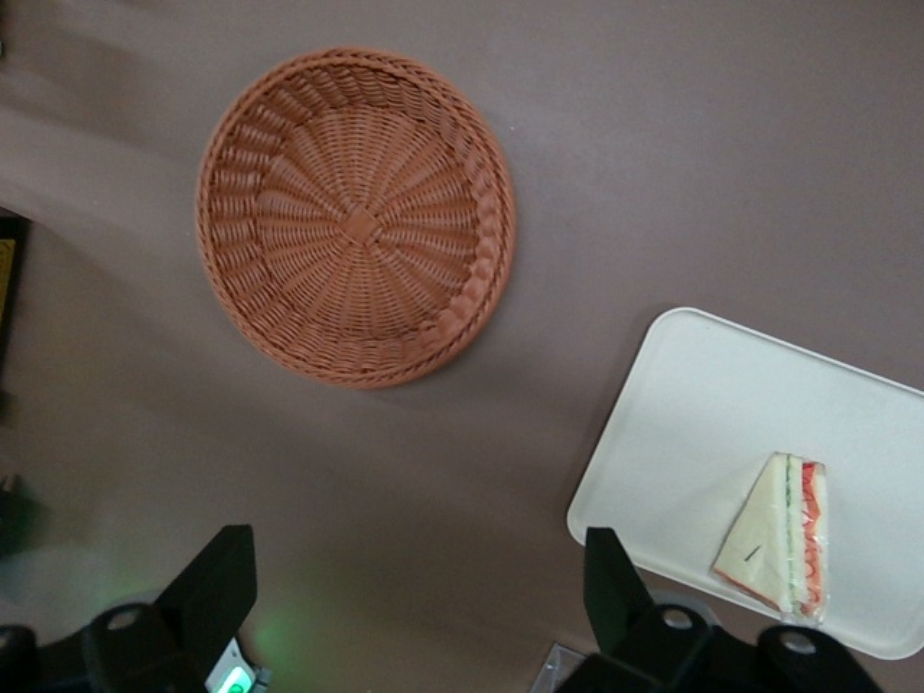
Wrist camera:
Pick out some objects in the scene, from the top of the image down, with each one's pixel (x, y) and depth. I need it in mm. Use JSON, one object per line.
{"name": "brown wicker basket", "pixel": [357, 221], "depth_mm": 525}
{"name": "white tray", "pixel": [705, 400], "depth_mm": 536}
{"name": "wrapped sandwich", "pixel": [774, 552], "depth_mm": 489}

